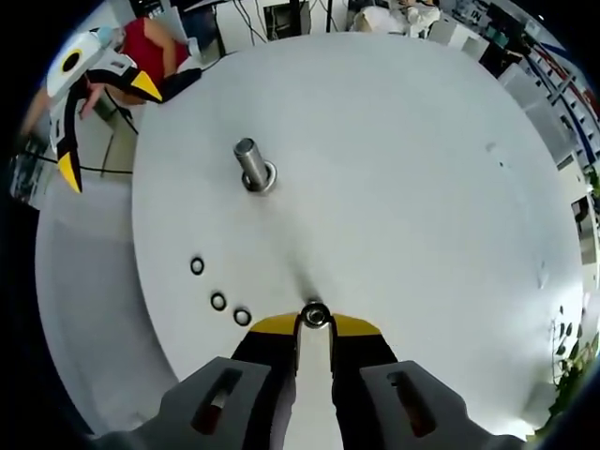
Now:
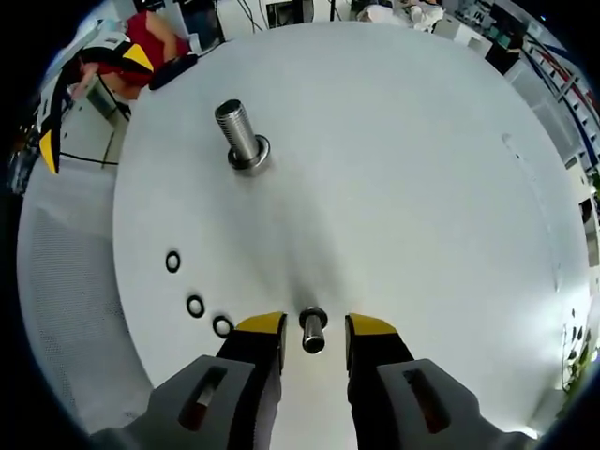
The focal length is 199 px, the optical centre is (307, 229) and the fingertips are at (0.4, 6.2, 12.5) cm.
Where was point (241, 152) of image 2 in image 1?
[253, 177]
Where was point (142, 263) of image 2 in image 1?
[167, 268]
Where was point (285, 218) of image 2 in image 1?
[291, 230]
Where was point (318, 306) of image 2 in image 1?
[322, 303]
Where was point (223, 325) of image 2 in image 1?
[243, 315]
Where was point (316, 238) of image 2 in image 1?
[317, 247]
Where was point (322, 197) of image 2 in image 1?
[320, 212]
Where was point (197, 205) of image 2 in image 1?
[215, 218]
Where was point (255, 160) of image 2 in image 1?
[265, 184]
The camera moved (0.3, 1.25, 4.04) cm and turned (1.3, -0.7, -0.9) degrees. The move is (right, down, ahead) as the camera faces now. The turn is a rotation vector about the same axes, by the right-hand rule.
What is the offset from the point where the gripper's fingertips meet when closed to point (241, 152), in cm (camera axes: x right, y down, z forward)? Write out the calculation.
Same point in image 1: (253, 177)
Lens distortion: too large to triangulate
Depth ≈ 13.4 cm
Right of the camera ≈ -4.9 cm
Down from the camera ≈ -5.7 cm
Offset = (right, down, depth) - fingertips = (-4.9, -5.7, 13.4) - (0.4, 6.2, 12.5) = (-5.3, -11.9, 0.9) cm
Is that point where the fingertips would close? no
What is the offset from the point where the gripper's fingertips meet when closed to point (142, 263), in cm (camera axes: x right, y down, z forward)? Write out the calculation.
Same point in image 1: (167, 268)
Lens distortion: too large to triangulate
Depth ≈ 14.4 cm
Right of the camera ≈ -16.1 cm
Down from the camera ≈ 3.4 cm
Offset = (right, down, depth) - fingertips = (-16.1, 3.4, 14.4) - (0.4, 6.2, 12.5) = (-16.5, -2.8, 1.9) cm
Is that point where the fingertips would close? no
